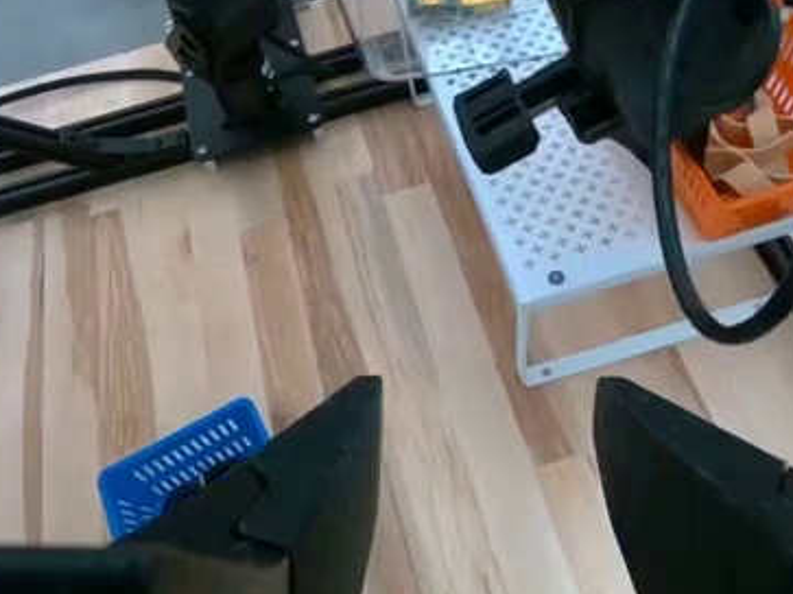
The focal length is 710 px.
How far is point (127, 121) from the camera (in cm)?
69.6
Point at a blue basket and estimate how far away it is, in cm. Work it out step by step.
Pixel: (138, 483)
Opposite edges: (102, 508), (263, 424)
Span in pixels = sqrt((263 - 102)^2 + (508 - 424)^2) = 182 px
Physical span ≈ 11.4 cm
Distance = focal length * physical span / span in pixels = 710 * 11.4 / 182 = 44.5 cm
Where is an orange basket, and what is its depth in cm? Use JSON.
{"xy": [724, 215], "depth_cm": 38.6}
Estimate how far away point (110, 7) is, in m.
2.15
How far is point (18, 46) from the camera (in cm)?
210.4
